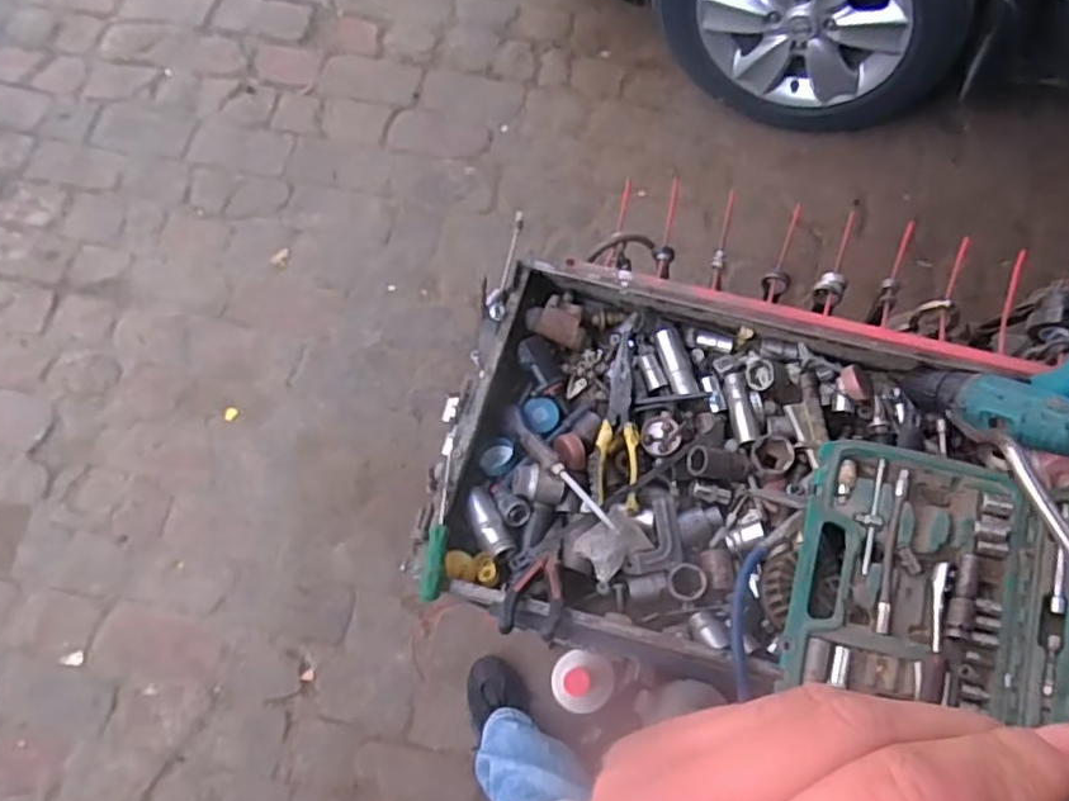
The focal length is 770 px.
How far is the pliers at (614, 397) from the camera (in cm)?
76.3
